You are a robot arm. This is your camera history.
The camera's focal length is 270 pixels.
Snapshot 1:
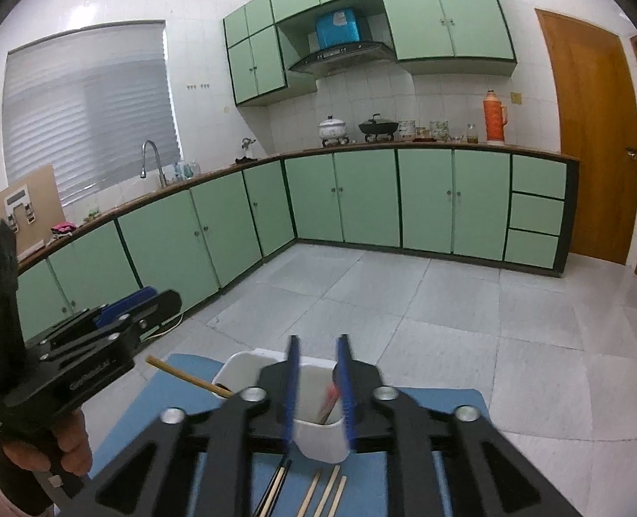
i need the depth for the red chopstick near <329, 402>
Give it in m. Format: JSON {"value_m": 0.2}
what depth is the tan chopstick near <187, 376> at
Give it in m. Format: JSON {"value_m": 0.2}
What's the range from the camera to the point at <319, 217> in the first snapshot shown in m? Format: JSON {"value_m": 2.1}
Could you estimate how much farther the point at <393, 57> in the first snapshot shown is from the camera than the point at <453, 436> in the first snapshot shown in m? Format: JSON {"value_m": 1.5}
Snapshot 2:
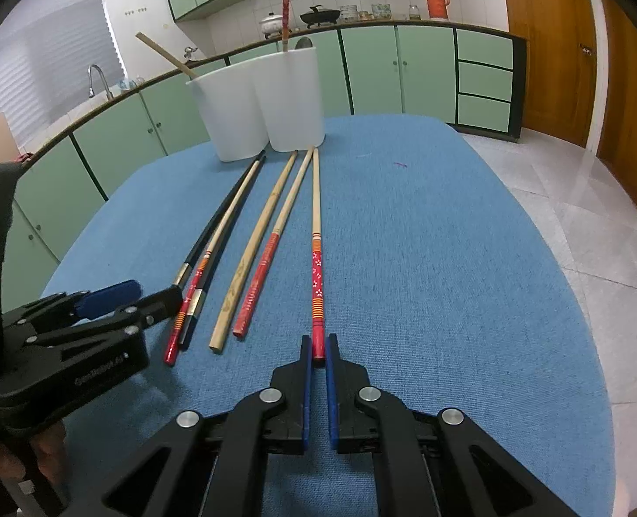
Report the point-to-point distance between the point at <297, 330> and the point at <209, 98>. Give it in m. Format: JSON {"value_m": 0.3}
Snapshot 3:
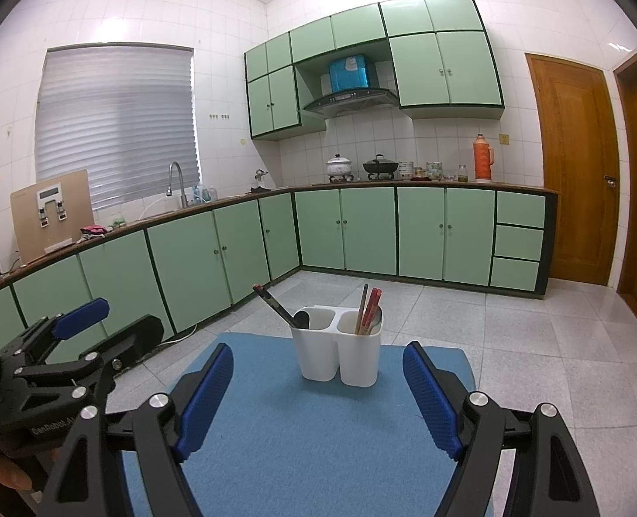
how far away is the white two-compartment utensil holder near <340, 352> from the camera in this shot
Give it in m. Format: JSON {"value_m": 0.4}
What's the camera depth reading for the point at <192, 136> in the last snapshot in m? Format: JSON {"value_m": 2.0}
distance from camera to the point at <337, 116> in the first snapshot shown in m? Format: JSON {"value_m": 2.2}
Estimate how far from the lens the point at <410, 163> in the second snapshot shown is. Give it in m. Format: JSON {"value_m": 0.2}
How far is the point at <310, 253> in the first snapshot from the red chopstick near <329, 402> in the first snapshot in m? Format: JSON {"value_m": 1.9}
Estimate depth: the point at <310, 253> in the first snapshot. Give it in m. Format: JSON {"value_m": 2.1}
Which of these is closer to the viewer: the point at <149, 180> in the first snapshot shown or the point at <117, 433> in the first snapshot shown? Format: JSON {"value": "point at <117, 433> in the first snapshot shown"}
